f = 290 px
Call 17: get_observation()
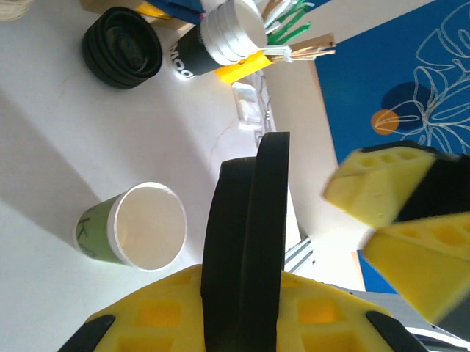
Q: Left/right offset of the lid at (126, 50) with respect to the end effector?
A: Left by 0.148 m
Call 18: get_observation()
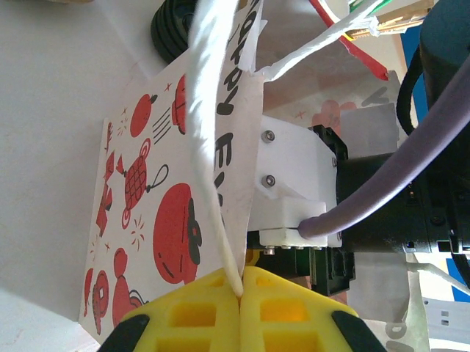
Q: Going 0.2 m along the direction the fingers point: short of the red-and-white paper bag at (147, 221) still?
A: No
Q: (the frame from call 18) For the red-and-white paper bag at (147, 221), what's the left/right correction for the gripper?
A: Left by 0.055 m
